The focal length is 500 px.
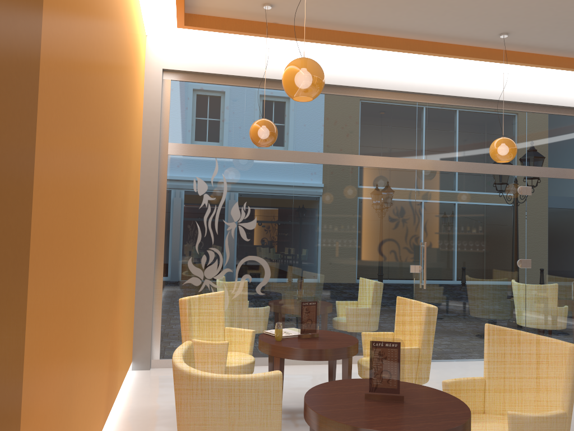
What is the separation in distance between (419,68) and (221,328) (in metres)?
4.20

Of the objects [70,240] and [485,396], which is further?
[485,396]

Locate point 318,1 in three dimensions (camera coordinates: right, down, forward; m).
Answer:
(0.32, -2.21, 5.15)

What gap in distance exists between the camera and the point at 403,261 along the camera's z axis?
6.44 meters

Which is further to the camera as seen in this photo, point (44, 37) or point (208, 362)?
point (208, 362)

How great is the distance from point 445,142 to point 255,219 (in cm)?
276

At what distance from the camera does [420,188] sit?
653 centimetres

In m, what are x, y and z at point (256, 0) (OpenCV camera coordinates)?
(-0.32, -2.23, 5.15)

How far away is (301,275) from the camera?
20.2 ft

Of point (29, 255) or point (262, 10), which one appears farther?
point (262, 10)

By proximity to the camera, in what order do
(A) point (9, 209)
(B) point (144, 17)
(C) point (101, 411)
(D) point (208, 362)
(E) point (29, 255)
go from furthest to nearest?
1. (B) point (144, 17)
2. (D) point (208, 362)
3. (C) point (101, 411)
4. (E) point (29, 255)
5. (A) point (9, 209)

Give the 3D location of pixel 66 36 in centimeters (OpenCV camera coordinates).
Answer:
(-97, -79, 219)

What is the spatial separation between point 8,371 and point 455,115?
20.5ft

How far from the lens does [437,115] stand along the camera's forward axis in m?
6.63

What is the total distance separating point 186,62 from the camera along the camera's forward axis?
591 centimetres

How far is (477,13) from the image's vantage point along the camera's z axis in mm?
5301

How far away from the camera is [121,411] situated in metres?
4.34

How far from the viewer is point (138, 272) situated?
5698 mm

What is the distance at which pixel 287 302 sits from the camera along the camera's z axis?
612 cm

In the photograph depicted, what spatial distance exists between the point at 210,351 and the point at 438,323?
140 inches

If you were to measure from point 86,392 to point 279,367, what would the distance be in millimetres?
1545

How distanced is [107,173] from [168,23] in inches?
109

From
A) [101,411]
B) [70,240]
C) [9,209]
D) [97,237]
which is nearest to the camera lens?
[9,209]
